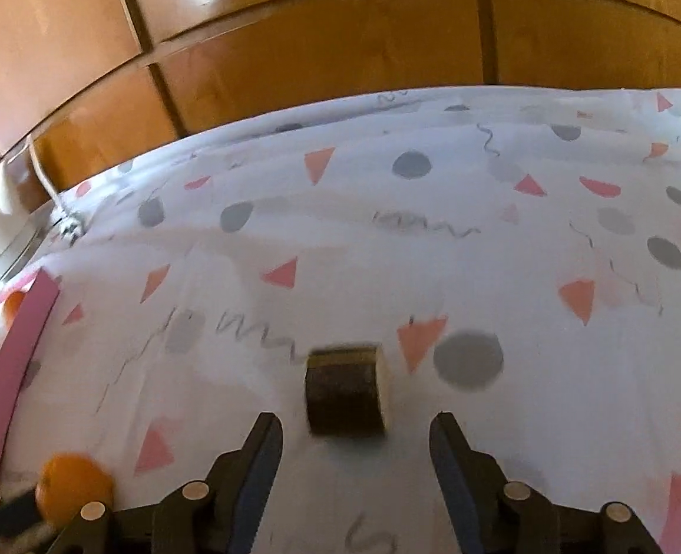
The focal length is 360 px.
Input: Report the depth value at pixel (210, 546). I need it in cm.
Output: Roughly 5.6 cm.
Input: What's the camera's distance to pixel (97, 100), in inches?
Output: 14.7 in, roughly.
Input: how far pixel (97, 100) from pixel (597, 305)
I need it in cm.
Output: 57.6 cm
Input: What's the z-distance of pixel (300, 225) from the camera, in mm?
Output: 245 mm or so.
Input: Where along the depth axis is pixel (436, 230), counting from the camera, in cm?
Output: Around 21.3 cm.
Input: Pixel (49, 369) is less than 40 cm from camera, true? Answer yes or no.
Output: Yes
